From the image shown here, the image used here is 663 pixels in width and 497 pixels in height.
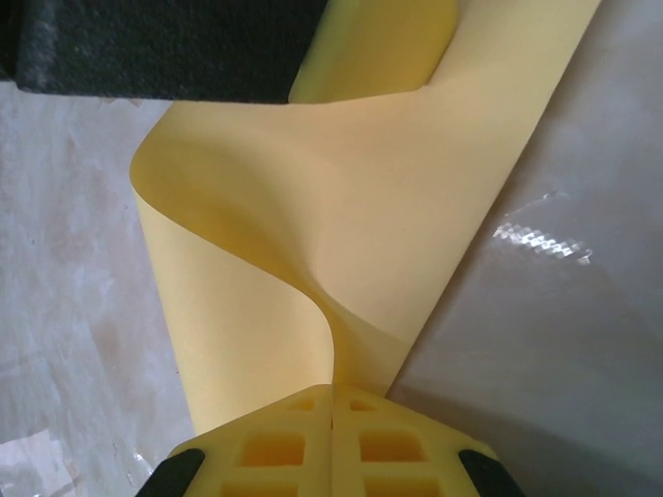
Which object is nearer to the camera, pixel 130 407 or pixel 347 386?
pixel 347 386

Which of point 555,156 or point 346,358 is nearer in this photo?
point 555,156

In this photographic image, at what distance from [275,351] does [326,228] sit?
0.04m

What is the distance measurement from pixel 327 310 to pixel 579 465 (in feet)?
0.19

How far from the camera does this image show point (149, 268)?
15.2cm

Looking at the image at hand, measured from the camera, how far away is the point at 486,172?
7.6cm

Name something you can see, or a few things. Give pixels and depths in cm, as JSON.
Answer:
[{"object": "paper", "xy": [394, 228], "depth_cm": 8.8}]

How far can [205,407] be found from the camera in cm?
12.2

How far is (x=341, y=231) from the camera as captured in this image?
0.314 ft

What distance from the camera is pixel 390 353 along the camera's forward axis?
0.292 feet

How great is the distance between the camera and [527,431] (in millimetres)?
72

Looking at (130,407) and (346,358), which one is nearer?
(346,358)

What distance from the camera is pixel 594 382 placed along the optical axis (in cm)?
6.6

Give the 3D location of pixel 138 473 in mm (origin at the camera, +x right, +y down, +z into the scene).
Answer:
(-75, 86, 157)

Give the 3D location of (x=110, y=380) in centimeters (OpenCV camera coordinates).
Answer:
(-9.4, 5.4, 17.2)

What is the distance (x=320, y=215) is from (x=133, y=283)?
0.10 meters

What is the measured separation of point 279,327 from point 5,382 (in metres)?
0.26

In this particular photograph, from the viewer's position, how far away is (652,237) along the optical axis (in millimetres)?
62
